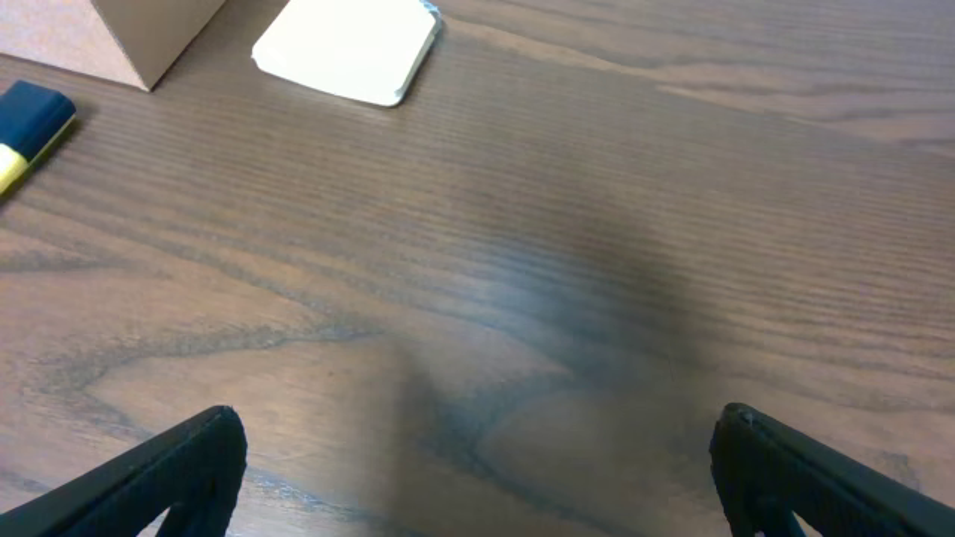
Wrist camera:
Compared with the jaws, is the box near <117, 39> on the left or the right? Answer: left
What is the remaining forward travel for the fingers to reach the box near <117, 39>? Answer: 6.4 in
